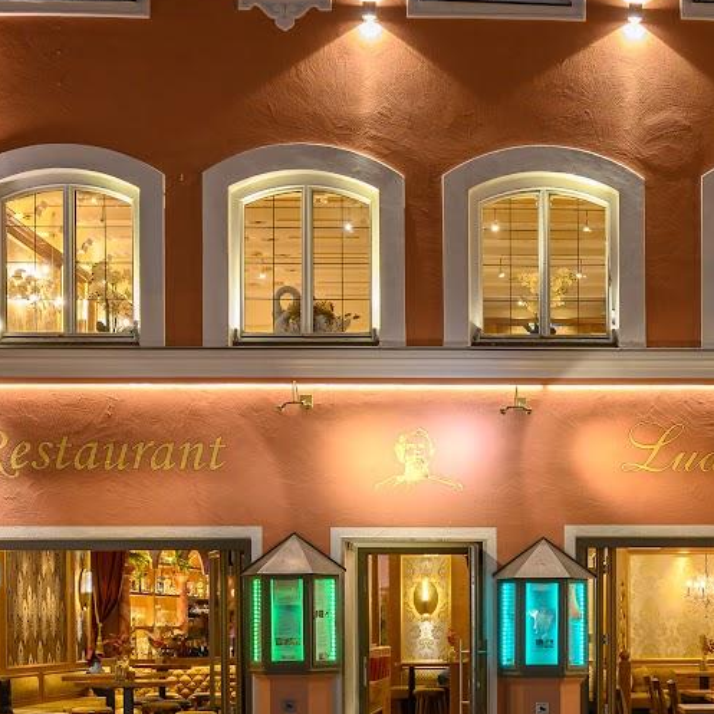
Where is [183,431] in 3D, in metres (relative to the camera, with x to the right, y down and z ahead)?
(-1.46, 0.63, 15.05)

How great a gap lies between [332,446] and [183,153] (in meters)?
2.80

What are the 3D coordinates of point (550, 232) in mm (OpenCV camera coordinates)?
(1650, -1062, 15658)

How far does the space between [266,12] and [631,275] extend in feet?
12.5

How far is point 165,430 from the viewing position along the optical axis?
49.3 ft

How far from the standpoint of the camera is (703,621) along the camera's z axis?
50.7 ft

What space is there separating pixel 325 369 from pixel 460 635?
2852mm

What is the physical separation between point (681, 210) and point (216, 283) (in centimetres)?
399

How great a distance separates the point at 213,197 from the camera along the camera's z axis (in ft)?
50.0

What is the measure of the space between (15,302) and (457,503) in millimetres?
4136

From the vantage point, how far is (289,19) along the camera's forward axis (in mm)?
15422

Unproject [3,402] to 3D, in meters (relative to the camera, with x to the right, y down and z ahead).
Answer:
(-2.98, 0.38, 14.95)

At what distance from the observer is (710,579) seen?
50.8 ft

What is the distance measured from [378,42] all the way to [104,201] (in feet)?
8.85

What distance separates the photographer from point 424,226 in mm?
15395

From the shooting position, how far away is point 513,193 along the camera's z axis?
617 inches

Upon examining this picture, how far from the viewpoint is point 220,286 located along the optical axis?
15.2m

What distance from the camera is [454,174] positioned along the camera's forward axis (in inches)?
607
